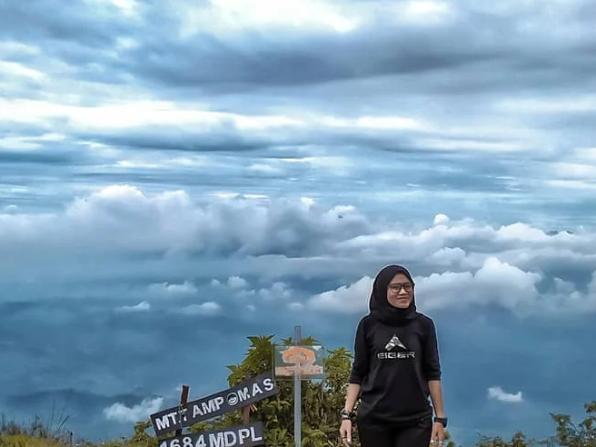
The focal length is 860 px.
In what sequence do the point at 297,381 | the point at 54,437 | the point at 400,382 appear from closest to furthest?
1. the point at 400,382
2. the point at 297,381
3. the point at 54,437

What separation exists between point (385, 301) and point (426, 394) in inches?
29.5

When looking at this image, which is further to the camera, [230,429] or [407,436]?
[230,429]

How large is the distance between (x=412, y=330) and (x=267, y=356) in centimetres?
202

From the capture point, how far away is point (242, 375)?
8186mm

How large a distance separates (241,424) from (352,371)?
5.38 ft

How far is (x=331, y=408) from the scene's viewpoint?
27.4 feet

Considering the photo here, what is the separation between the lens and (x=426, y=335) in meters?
6.54

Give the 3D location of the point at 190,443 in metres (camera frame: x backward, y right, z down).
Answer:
(-7.76, -0.96, 1.96)

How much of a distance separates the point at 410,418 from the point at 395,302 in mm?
845

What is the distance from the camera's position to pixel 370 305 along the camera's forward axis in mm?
6635

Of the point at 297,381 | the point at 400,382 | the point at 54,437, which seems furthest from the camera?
the point at 54,437

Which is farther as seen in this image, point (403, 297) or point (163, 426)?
point (163, 426)

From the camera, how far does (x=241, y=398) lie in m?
7.76

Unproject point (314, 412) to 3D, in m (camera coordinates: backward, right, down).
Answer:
(-8.23, 0.16, 1.78)

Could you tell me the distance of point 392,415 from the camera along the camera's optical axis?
6.37 metres

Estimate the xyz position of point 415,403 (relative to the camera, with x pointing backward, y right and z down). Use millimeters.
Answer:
(-6383, 860, 1321)

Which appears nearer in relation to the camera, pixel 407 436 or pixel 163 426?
pixel 407 436

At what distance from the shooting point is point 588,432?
29.7ft

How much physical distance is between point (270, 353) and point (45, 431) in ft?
14.5

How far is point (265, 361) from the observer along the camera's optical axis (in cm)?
810

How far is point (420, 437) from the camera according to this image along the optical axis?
6361mm

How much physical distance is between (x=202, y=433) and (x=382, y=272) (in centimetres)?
244
